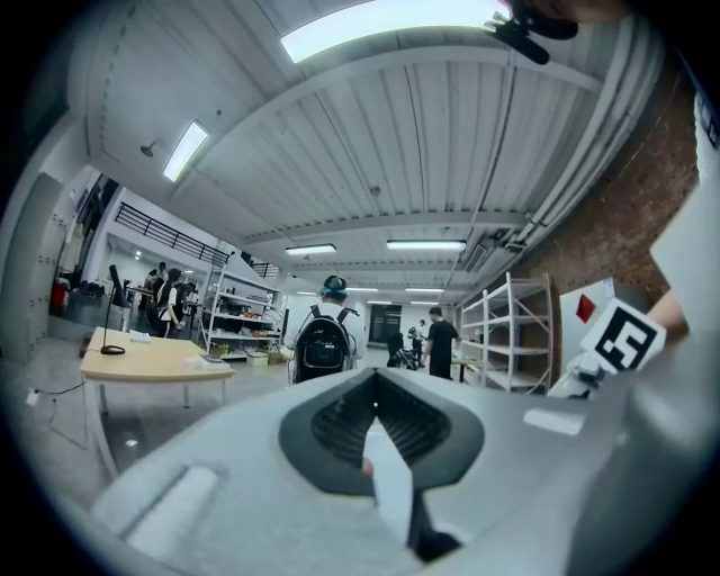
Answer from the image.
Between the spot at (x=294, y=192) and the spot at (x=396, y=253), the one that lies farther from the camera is the spot at (x=396, y=253).
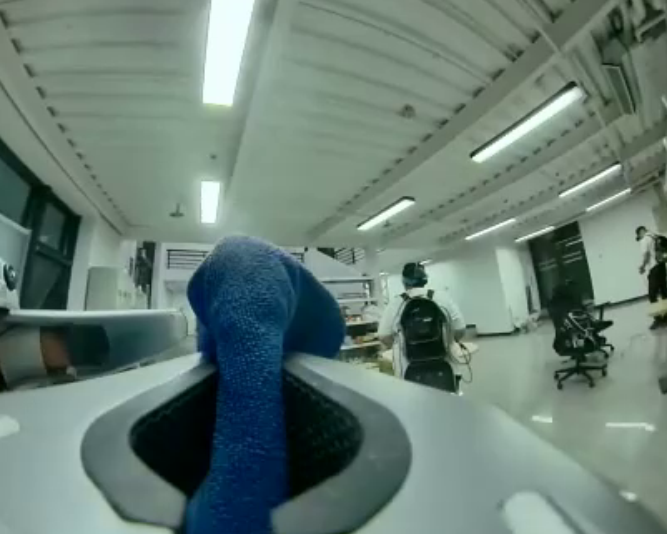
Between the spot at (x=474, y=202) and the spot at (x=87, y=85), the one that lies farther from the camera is the spot at (x=474, y=202).
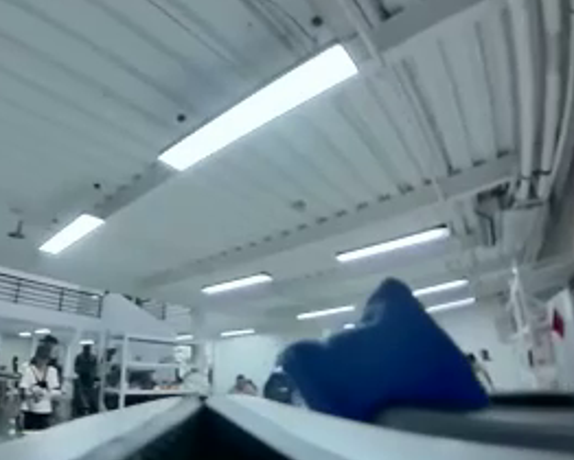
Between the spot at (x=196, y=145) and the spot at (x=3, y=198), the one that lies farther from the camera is the spot at (x=3, y=198).
